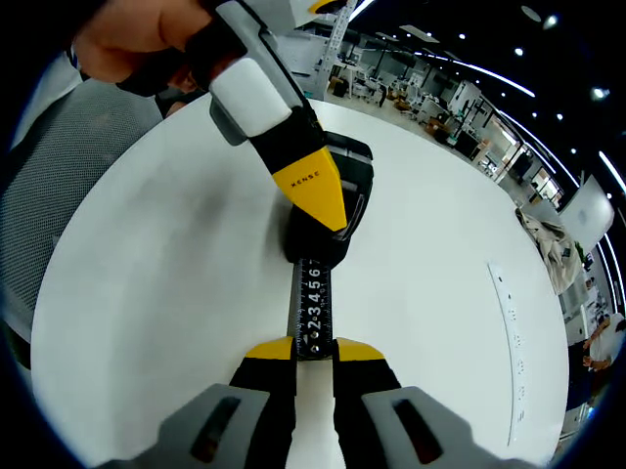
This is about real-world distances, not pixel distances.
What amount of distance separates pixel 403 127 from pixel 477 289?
382.6cm

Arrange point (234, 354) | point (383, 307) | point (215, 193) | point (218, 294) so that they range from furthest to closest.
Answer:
point (215, 193) → point (383, 307) → point (218, 294) → point (234, 354)

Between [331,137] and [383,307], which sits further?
[383,307]

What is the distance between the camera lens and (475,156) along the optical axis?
11.804ft

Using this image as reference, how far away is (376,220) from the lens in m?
0.216

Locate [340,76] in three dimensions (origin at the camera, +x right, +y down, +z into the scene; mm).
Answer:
(489, -3361, 3221)

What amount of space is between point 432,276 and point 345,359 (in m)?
0.155

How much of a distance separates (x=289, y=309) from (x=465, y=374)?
0.598 feet

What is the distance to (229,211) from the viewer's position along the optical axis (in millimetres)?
175

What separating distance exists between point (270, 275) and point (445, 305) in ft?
0.559

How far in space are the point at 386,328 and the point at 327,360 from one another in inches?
2.18

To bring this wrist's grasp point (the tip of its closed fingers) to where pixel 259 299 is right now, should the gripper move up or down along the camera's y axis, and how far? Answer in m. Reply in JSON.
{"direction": "up", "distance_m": 0.021}

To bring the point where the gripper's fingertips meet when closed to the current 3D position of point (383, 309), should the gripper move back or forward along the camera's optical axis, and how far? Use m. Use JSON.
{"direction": "forward", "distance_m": 0.030}

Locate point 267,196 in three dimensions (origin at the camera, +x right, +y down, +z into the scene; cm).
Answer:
(-4.9, -4.4, 19.7)

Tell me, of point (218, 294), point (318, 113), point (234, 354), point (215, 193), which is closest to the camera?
point (234, 354)

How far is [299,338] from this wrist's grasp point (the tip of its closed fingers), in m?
0.021

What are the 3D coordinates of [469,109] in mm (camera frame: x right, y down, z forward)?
(3527, -3033, 3045)

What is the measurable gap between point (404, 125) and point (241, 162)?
157.59 inches

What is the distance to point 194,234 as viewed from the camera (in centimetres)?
15.1

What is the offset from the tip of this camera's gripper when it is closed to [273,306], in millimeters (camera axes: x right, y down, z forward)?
(-34, -17, 11)

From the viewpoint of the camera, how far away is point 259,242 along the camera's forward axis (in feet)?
0.539

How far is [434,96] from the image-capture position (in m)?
3.640

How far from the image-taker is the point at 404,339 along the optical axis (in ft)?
0.469

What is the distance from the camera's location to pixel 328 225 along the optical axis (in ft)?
0.367

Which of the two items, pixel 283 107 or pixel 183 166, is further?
pixel 183 166

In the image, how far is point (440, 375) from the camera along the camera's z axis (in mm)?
128

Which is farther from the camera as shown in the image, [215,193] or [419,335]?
[215,193]
